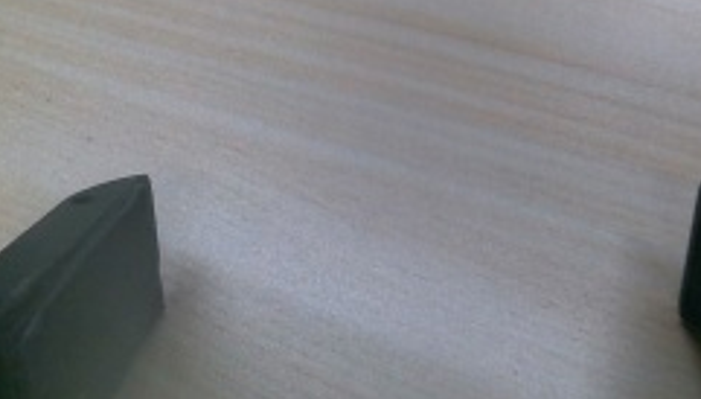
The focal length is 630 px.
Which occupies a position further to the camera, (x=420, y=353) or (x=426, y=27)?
(x=426, y=27)

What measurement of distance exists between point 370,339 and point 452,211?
0.026 meters

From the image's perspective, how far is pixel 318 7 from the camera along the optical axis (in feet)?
0.424

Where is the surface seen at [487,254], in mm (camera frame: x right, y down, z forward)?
(23, 9, 105)

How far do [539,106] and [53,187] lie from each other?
0.089 meters

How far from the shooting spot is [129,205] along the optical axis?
0.261 feet

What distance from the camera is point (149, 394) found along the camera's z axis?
0.097 metres

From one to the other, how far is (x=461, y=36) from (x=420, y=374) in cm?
6.7

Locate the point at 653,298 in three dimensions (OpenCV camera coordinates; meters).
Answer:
(0.049, 0.016, 0.101)

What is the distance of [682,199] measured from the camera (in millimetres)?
109

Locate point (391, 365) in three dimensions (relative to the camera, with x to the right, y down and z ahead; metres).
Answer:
(0.006, 0.025, 0.098)

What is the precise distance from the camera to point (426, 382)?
3.80 inches

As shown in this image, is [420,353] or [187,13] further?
[187,13]

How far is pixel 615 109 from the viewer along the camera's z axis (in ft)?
0.384

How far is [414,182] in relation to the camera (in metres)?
0.111

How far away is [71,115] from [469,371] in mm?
85

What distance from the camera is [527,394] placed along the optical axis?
0.313 feet

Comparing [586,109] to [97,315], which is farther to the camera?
[586,109]

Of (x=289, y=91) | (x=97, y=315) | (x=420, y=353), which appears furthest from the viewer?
(x=289, y=91)

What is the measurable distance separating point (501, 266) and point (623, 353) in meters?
0.023

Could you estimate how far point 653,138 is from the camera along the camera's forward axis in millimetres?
114

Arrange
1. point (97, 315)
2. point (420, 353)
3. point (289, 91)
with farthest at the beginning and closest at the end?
1. point (289, 91)
2. point (420, 353)
3. point (97, 315)

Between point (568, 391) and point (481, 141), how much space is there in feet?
0.147
